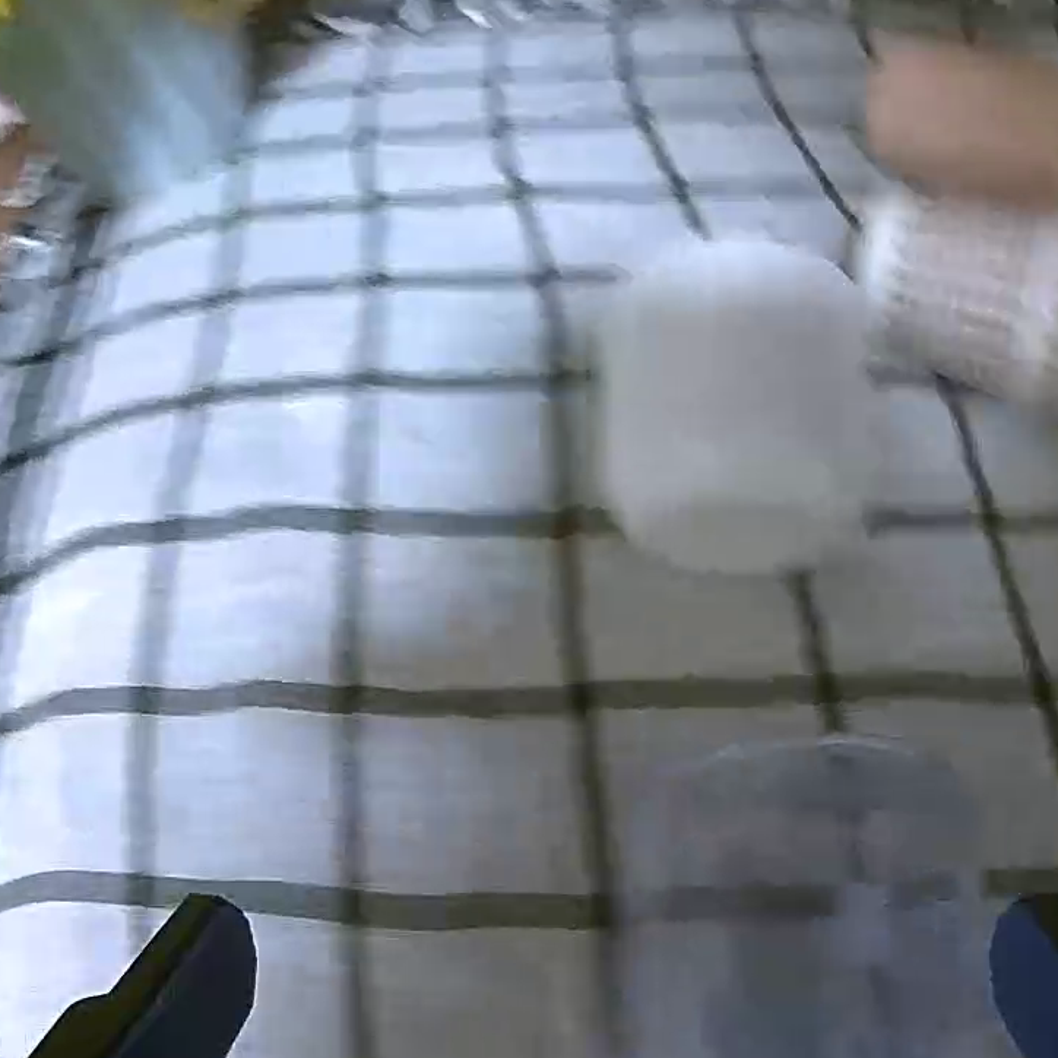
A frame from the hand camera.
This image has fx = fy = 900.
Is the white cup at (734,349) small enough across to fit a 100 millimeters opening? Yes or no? yes
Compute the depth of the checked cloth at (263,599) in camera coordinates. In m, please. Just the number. 0.233
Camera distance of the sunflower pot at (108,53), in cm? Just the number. 25.1
